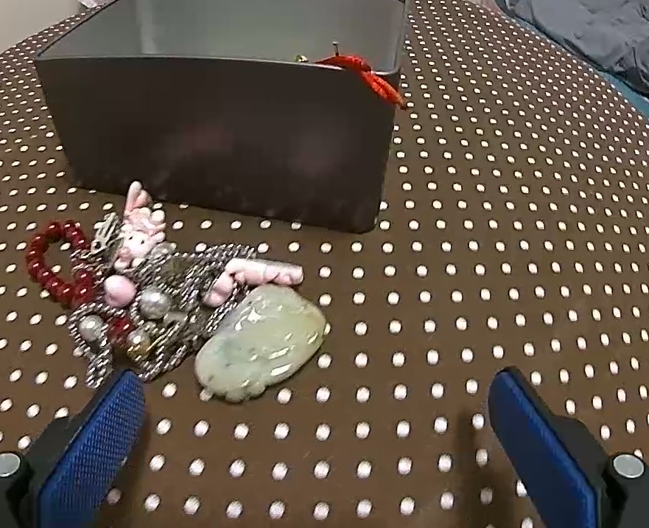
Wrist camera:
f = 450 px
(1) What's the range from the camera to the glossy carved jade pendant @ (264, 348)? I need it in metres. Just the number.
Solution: 0.135
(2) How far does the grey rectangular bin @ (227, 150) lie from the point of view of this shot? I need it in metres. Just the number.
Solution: 0.160
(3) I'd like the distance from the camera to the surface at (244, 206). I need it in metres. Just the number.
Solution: 0.179
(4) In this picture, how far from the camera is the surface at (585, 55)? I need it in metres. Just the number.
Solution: 1.008
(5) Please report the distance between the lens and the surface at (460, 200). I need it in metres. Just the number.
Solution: 0.193
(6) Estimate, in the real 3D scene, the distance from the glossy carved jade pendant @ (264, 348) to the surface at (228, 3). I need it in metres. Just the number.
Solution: 0.172
